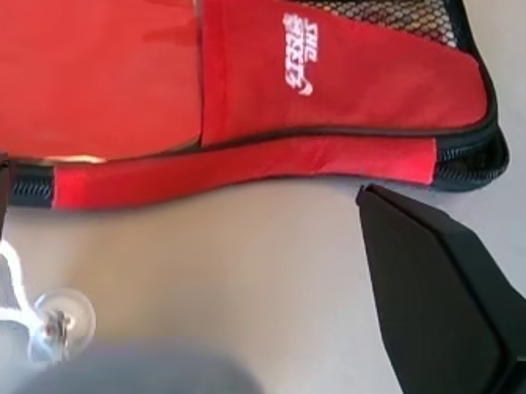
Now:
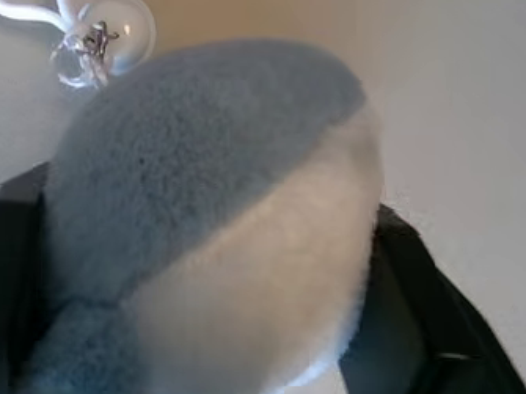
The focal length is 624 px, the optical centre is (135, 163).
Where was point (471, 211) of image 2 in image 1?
out of view
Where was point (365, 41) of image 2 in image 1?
[264, 336]
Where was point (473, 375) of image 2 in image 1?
on the gripper
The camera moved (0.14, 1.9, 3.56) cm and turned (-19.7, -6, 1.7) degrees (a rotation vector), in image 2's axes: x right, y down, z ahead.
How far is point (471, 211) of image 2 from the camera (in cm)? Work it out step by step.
Same point in image 1: out of view, so can't triangulate
Depth ≈ 17.6 cm
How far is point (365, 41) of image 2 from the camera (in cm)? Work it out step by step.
Same point in image 1: (264, 336)
Lens distortion: small
Corrected for the turn = (264, 336) rotated by (19.7, 6, -1.7) degrees = (331, 114)
Parallax in y = 114 − 41 = 73 px
Pixels from centre = 114 − 163 = -49 px
Depth = (focal length × move down − pixels from centre × move ahead) / parallax = (624 × 1.9 − (-49) × 3.56) / 73 = (1185.6 − (-174.44)) / 73 = 1360.04 / 73 = 18.6 cm
